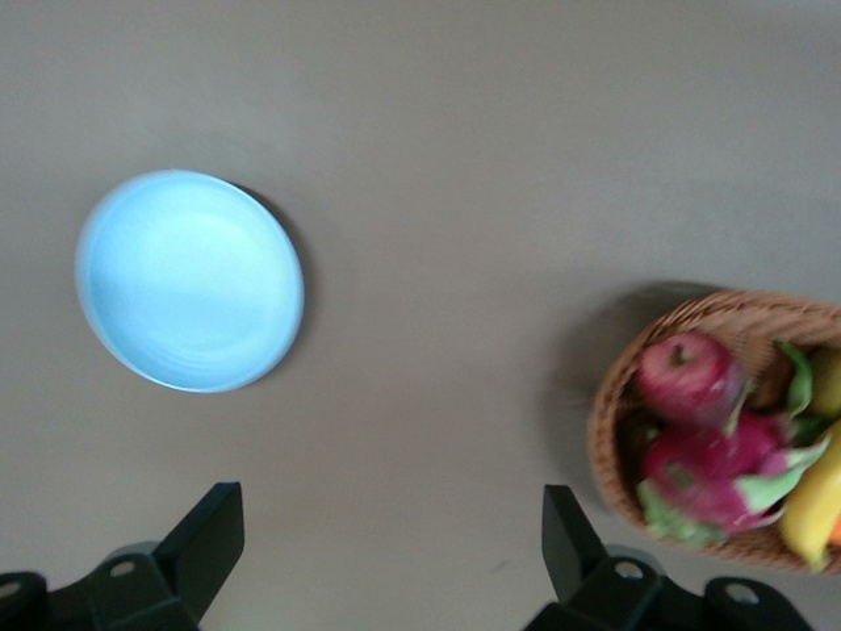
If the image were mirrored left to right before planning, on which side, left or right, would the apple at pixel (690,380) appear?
Left
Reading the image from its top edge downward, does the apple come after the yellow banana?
No
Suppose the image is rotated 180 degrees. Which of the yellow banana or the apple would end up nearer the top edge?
The yellow banana
